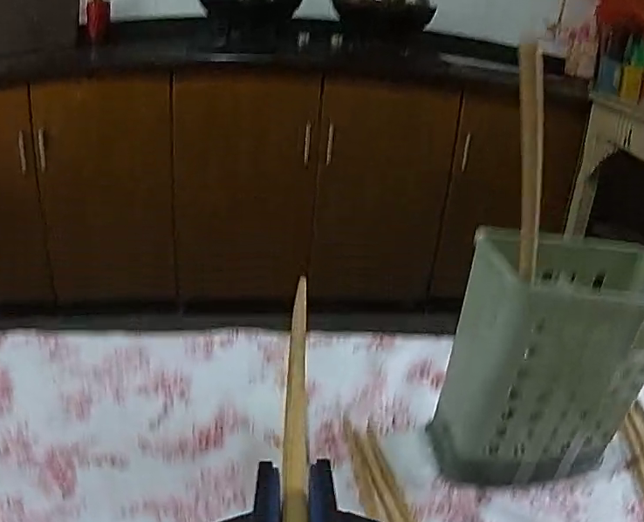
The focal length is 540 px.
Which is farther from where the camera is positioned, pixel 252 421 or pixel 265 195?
pixel 265 195

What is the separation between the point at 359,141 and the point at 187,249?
565 mm

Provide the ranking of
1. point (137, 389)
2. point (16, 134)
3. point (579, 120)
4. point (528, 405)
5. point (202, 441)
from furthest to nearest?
point (579, 120) > point (16, 134) > point (137, 389) > point (202, 441) > point (528, 405)

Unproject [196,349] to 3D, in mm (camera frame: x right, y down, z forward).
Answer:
(-98, 67, 406)

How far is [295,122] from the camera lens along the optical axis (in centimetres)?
137.4

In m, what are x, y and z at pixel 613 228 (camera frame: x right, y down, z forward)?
(0.834, -0.120, 1.378)

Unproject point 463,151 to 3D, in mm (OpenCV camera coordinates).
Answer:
(400, -320, 1470)

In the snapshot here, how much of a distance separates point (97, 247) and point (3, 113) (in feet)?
1.573

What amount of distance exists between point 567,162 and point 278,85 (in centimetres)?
88.2

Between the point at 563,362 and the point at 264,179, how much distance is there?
1233 millimetres

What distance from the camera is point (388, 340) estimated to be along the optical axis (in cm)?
44.0

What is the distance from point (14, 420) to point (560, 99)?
1549 mm

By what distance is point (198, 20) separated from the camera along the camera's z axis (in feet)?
5.596

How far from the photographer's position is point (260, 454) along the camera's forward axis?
315 mm

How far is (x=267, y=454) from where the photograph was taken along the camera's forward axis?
316mm

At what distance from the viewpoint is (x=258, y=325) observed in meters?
1.573

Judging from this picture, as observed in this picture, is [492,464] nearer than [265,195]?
Yes

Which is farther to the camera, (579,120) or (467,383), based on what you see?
(579,120)

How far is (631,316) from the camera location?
251 mm

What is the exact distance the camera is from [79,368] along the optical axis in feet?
1.211

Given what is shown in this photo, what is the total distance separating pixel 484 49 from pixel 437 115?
70.1 centimetres

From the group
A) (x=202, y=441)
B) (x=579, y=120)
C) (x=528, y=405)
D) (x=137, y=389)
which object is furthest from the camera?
(x=579, y=120)

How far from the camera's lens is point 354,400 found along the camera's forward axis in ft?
1.213
